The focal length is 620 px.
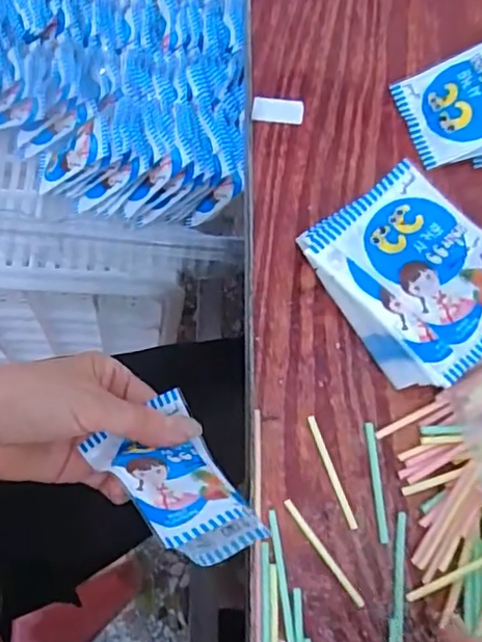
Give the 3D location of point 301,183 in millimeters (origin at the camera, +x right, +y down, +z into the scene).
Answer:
(35, -86, 397)

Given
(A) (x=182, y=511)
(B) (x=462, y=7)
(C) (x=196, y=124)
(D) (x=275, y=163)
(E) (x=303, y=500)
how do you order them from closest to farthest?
(A) (x=182, y=511) → (E) (x=303, y=500) → (D) (x=275, y=163) → (B) (x=462, y=7) → (C) (x=196, y=124)

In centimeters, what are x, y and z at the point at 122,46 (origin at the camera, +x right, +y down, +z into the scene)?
(-11.9, -27.1, 59.7)

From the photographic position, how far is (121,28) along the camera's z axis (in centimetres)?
60.5

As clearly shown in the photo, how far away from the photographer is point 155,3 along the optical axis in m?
0.607

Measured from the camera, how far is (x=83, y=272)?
583 millimetres

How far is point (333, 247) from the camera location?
35.7cm

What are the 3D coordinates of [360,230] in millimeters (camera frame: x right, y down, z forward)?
(65, -51, 364)

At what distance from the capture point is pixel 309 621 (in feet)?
1.048

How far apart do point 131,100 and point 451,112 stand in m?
0.294

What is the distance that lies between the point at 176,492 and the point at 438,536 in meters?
0.142

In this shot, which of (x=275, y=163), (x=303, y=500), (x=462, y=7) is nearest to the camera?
(x=303, y=500)

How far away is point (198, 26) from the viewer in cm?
60.2

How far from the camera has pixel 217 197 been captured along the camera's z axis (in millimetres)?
572

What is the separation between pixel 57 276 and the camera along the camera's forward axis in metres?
0.582

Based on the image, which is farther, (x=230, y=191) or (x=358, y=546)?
(x=230, y=191)

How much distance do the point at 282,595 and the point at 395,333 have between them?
0.149 meters

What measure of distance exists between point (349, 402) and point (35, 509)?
28.6cm

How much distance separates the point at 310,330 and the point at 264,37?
209 mm

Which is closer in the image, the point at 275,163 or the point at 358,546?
the point at 358,546

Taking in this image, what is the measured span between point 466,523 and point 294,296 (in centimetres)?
14.9

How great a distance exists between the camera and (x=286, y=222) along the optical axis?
38.8 cm

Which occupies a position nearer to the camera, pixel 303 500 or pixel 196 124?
pixel 303 500
